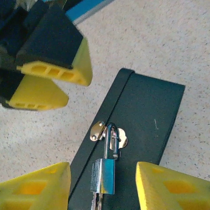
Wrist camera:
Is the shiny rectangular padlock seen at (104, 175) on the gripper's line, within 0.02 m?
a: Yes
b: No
b

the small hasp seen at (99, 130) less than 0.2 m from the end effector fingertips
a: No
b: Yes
b

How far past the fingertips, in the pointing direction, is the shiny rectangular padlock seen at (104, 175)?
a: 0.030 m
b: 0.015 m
a

